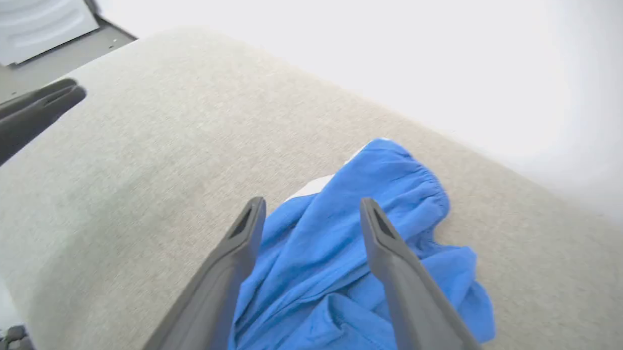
[INFO] farther from lens, the point at <286, 17> or the point at <191, 201>: the point at <286, 17>
[INFO] relative depth the point at <42, 36> wrt the garment located at <314, 264>: 1.00 m
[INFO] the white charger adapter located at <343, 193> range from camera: no white charger adapter visible
